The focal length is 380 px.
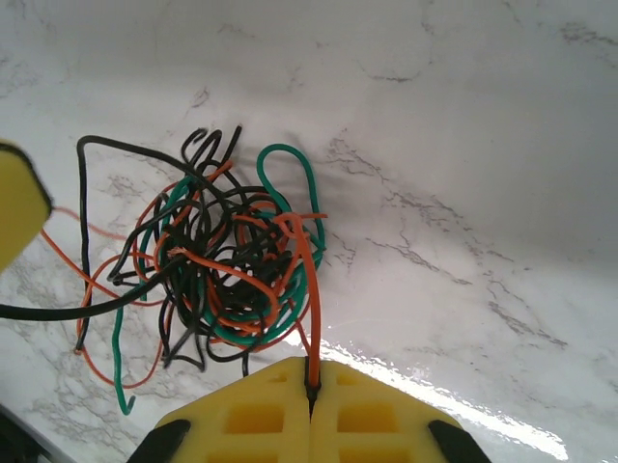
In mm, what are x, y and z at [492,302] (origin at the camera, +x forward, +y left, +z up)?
(151, -73, -27)

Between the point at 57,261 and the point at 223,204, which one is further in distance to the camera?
the point at 57,261

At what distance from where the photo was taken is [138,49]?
0.224 meters

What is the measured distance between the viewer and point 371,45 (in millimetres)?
164

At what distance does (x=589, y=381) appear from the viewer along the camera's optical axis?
138mm

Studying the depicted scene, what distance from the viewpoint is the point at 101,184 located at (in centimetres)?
24.7

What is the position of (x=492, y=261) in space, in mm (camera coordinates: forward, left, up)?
(150, -73, -11)

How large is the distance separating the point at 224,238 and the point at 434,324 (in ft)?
0.335

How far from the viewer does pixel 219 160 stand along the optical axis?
204 mm

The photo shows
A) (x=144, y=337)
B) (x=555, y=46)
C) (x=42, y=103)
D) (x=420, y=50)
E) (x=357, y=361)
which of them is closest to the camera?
(x=555, y=46)

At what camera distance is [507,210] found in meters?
0.146

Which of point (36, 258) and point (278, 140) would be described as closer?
point (278, 140)

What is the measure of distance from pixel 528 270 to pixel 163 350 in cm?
20.1

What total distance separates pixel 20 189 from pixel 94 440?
278 mm

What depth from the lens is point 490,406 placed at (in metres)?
0.154

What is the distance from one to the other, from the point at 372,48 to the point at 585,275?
123 millimetres

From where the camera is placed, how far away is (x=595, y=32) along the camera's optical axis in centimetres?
13.0
